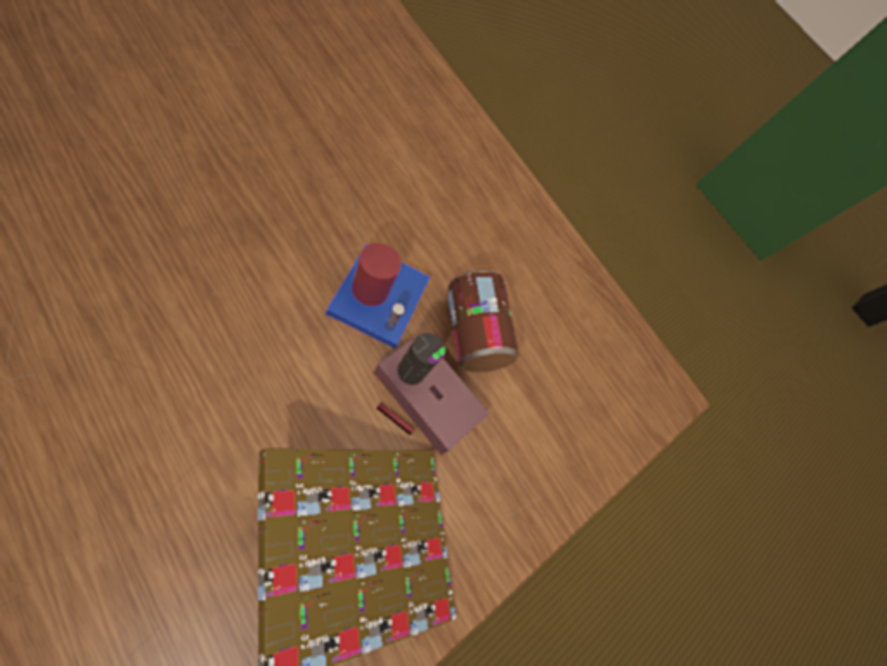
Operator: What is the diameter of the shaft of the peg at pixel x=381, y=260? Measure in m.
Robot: 0.05
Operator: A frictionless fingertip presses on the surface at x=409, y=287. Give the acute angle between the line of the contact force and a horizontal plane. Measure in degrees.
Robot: 90
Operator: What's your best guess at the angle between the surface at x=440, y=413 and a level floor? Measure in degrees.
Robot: 0
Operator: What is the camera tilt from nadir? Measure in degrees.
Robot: 31
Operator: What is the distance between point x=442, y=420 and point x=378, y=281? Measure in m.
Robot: 0.17
